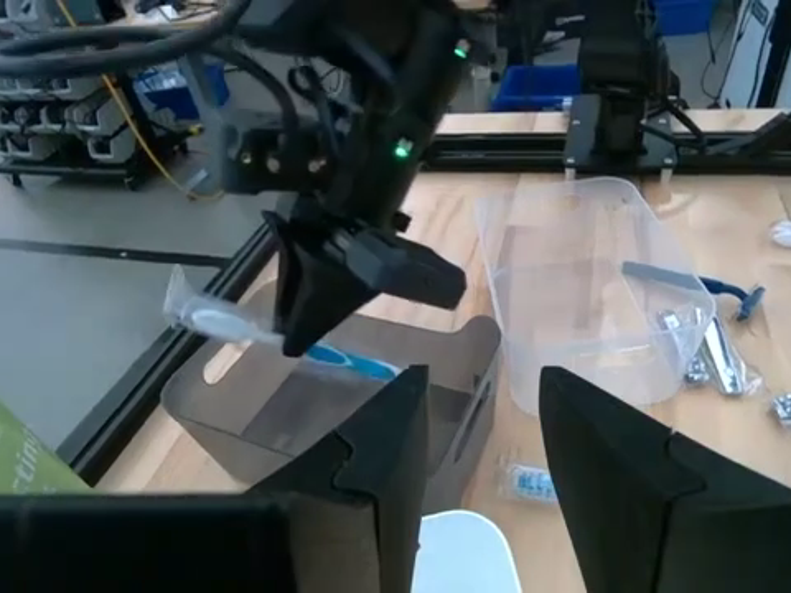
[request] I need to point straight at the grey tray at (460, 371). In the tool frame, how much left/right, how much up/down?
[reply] right 0.2 inches; down 5.0 inches
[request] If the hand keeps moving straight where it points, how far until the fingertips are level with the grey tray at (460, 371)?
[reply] 10.0 inches
